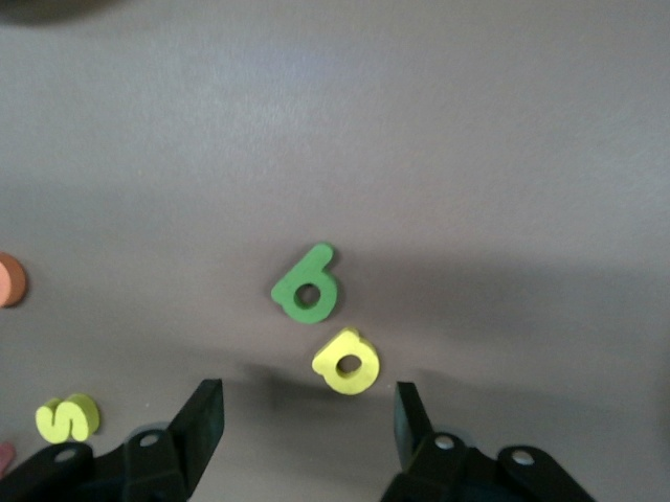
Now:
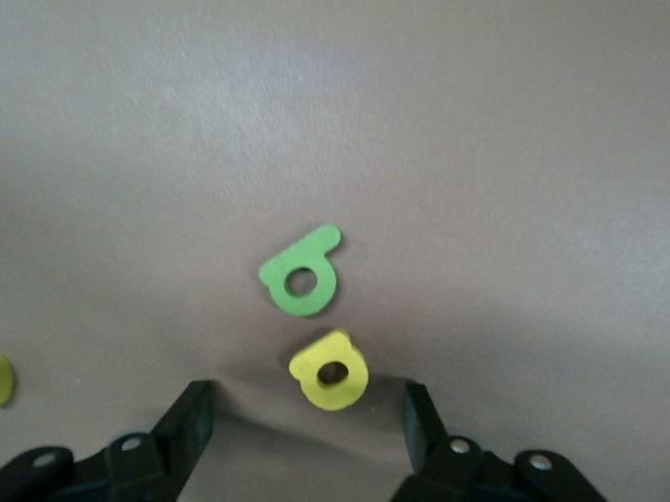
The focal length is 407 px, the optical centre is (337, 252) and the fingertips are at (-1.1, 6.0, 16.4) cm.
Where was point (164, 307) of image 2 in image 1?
[201, 335]
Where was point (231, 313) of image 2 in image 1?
[256, 330]
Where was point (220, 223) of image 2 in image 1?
[231, 257]
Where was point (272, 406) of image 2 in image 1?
[305, 398]
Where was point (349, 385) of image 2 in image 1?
[365, 372]
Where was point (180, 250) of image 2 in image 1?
[203, 286]
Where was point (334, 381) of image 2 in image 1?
[352, 370]
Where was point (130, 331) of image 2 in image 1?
[179, 358]
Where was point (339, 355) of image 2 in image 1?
[351, 349]
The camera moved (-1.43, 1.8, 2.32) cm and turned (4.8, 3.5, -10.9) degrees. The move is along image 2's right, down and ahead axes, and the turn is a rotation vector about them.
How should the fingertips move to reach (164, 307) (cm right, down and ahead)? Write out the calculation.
In image 1: (201, 335)
Lens distortion: small
Without the rotation = (201, 335) rotated by (-4.8, -3.5, 10.9) degrees = (153, 342)
Shift in y = 342 − 307 = 35 px
Pixels from centre = 342 − 252 = 90 px
Depth = (focal length × move down − pixels from centre × move ahead) ÷ shift = (407 × 1.8 − 90 × 2.32) ÷ 35 = (732.6 − 208.8) ÷ 35 = 523.8 ÷ 35 = 15.0 cm
Right of the camera = (x − centre x) × depth ÷ focal length = (164 − 337) × 15.0 ÷ 407 = -6.4 cm
Down from the camera = (y − centre y) × depth ÷ focal length = (307 − 252) × 15.0 ÷ 407 = 2.0 cm
From the fingertips = (right, down, depth) − fingertips = (-6.4, 2.0, 15.0) − (-1.1, 6.0, 16.4) = (-5.3, -4.0, -1.4) cm
Between the fingers? no
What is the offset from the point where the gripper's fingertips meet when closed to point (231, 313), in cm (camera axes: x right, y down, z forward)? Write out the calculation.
In image 1: (256, 330)
Lens distortion: small
Without the rotation = (256, 330) rotated by (-4.8, -3.5, 10.9) degrees = (211, 347)
Shift in y = 347 − 313 = 34 px
Pixels from centre = 347 − 252 = 95 px
Depth = (focal length × move down − pixels from centre × move ahead) ÷ shift = (407 × 1.8 − 95 × 2.32) ÷ 34 = (732.6 − 220.4) ÷ 34 = 512.2 ÷ 34 = 15.1 cm
Right of the camera = (x − centre x) × depth ÷ focal length = (231 − 337) × 15.1 ÷ 407 = -3.9 cm
Down from the camera = (y − centre y) × depth ÷ focal length = (313 − 252) × 15.1 ÷ 407 = 2.3 cm
From the fingertips = (right, down, depth) − fingertips = (-3.9, 2.3, 15.1) − (-1.1, 6.0, 16.4) = (-2.8, -3.7, -1.3) cm
Between the fingers? no
